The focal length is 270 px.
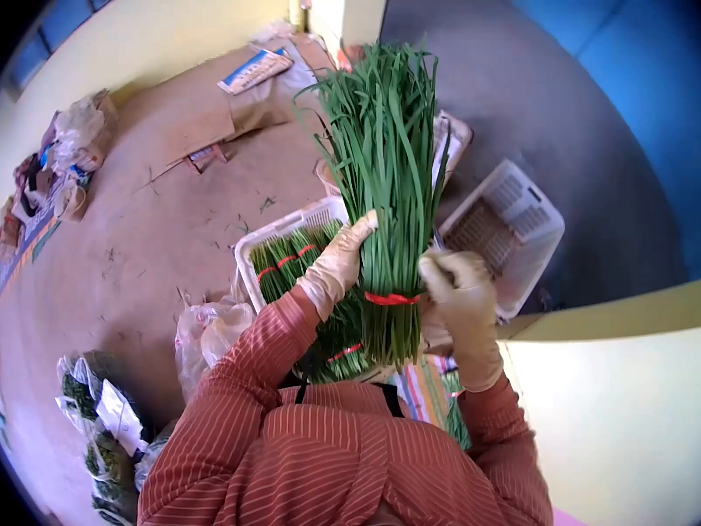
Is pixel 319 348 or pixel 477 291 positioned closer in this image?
pixel 477 291

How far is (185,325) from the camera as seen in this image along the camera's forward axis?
3.562ft

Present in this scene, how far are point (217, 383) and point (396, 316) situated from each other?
9.68 inches

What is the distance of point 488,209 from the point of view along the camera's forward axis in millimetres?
1388

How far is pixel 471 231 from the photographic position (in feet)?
4.506

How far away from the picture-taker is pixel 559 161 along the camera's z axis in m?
1.458

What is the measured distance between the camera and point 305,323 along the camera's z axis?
33.8 centimetres

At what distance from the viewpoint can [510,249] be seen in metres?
1.352

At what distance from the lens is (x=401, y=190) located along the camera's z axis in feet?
1.023

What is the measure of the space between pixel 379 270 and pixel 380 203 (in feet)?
0.290

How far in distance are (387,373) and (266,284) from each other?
0.556m

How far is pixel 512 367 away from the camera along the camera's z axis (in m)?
0.941

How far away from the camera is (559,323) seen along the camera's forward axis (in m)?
1.011

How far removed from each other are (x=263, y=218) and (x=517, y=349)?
4.528 feet

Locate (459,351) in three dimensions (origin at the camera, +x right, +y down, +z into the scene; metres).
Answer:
(0.125, 0.102, 0.280)

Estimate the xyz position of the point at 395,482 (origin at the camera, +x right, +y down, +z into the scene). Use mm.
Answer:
(33, 184, 167)

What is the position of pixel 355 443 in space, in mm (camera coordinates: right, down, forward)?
(1, 164, 206)

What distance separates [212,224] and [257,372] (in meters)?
1.316

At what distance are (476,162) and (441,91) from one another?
0.866m
